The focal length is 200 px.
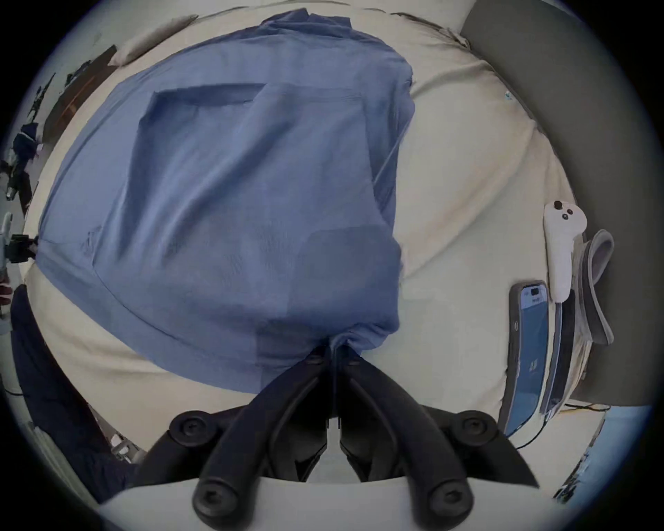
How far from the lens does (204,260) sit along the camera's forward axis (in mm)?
104

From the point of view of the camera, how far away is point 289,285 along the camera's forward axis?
104 millimetres

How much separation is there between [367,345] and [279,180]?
10.8 cm

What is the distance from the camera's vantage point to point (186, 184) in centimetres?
10.3

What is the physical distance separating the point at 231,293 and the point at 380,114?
0.500 ft

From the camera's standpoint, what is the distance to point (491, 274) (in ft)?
0.372

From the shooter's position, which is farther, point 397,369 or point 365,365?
point 397,369

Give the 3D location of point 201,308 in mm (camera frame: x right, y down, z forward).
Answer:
(-82, 27, 105)

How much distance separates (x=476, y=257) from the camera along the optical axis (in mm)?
114

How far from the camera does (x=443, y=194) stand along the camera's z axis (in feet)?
0.382

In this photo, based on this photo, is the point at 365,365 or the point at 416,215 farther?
the point at 416,215

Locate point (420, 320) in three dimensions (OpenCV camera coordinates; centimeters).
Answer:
(5.3, 3.2, 10.8)

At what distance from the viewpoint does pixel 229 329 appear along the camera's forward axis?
10.8 cm

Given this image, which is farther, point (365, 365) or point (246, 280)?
point (246, 280)

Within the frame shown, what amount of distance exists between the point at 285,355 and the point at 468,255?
136 mm

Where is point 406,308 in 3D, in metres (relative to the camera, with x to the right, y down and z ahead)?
(0.044, 0.025, 0.109)

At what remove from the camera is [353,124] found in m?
0.107

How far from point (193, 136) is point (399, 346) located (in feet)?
0.684

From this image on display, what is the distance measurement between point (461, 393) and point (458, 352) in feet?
0.122

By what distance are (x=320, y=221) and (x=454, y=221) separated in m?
0.090

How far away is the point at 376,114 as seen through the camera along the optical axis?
0.355 ft
